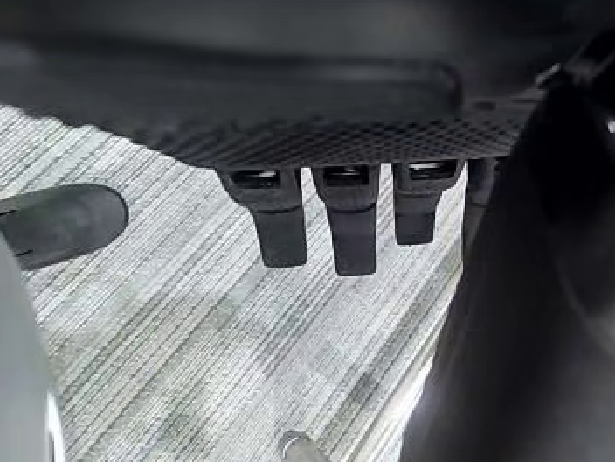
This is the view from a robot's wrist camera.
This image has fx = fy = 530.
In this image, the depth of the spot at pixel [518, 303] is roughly 5.7 centimetres.
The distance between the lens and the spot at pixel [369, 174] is 14.7 centimetres.
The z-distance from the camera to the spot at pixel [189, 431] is 65.2 centimetres.
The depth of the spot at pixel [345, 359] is 71.6 centimetres.
